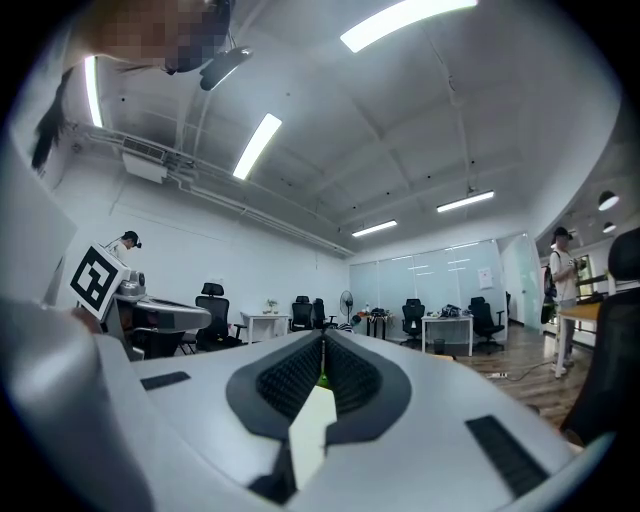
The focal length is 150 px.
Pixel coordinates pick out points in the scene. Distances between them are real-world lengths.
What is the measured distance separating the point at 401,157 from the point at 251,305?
4450mm

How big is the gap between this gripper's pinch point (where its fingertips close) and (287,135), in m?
3.15

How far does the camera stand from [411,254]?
12.943 ft

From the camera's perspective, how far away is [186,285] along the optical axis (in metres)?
2.22

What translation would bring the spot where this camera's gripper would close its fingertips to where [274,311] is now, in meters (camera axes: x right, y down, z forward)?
(-1.079, 1.158, 3.081)

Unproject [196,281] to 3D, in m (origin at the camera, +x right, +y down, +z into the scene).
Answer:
(-2.410, 0.460, 2.370)

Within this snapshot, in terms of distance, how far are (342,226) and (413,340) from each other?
4033 millimetres

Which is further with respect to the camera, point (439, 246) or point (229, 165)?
point (439, 246)

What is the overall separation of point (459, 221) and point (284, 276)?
486.0 centimetres

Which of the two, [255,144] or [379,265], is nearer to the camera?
[255,144]

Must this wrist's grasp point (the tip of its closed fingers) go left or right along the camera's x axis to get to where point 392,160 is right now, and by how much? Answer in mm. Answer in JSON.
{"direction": "right", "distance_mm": 1406}

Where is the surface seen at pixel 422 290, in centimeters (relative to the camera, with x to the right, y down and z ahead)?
(259.4, 86.6, 349.5)

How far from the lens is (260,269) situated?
336.8cm

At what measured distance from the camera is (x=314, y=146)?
2492 mm

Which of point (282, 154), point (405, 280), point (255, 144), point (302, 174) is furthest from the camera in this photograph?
point (405, 280)

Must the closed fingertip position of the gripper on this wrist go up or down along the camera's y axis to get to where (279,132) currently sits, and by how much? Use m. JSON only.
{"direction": "up", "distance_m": 2.257}

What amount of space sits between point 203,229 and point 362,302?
4672 mm

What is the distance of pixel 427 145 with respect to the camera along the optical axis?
2.16 meters

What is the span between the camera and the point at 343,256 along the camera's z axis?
561.3 centimetres

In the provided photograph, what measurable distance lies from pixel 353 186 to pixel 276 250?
99.21 inches

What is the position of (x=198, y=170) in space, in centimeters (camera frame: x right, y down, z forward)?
(-229.8, -160.5, 209.1)

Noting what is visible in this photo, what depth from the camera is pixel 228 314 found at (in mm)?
2667

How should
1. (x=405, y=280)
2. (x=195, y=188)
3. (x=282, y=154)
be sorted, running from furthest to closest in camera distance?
(x=405, y=280), (x=282, y=154), (x=195, y=188)

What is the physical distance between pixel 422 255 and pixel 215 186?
5420 millimetres

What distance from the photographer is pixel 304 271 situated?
4.25 metres

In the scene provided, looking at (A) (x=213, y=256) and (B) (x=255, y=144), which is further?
(A) (x=213, y=256)

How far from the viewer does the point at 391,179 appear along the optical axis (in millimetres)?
3162
